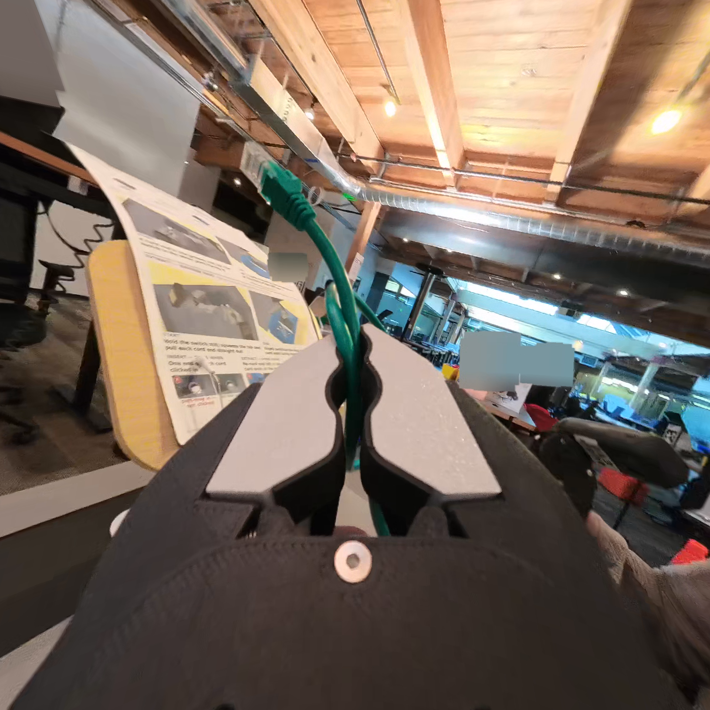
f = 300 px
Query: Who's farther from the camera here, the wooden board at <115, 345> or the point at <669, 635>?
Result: point at <669, 635>
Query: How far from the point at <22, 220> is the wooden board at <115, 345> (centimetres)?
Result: 179.2
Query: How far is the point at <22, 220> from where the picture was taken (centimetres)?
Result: 133.8
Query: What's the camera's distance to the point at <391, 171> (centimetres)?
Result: 467.4
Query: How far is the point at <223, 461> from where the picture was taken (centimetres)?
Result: 6.9
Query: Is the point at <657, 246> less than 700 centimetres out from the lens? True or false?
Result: True
